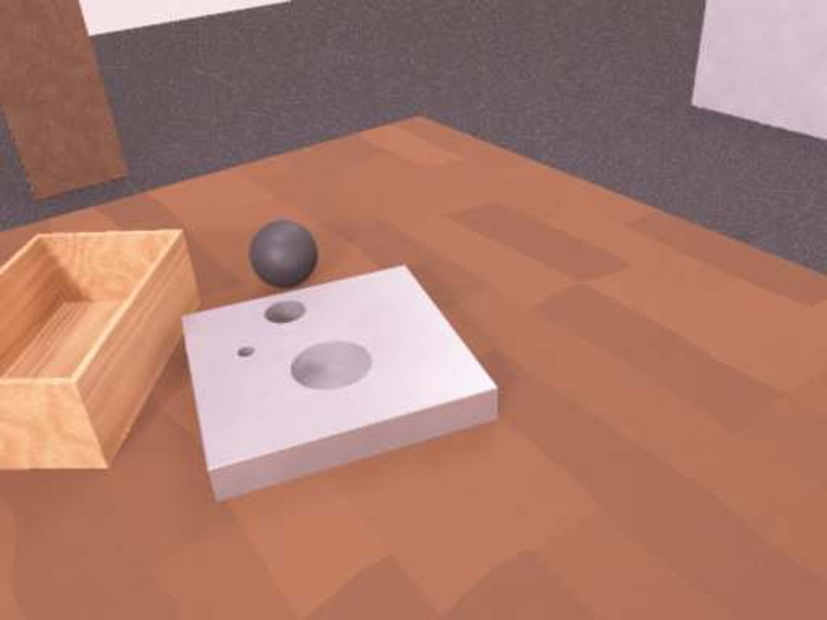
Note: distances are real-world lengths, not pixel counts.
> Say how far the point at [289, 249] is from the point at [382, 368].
3.8 inches
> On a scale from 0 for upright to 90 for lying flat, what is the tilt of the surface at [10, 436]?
0°
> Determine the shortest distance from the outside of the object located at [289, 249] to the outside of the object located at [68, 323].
1.1 inches
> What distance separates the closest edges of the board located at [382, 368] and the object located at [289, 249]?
0.7 inches
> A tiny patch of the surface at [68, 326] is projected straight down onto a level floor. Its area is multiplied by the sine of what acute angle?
90°
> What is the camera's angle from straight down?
58°
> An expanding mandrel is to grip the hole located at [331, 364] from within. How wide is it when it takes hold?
1.3 inches
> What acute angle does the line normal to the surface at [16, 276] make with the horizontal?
0°
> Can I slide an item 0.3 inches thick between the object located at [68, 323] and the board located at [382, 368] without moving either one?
no
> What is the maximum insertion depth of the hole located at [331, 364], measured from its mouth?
0.5 inches
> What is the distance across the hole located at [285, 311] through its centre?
0.7 inches
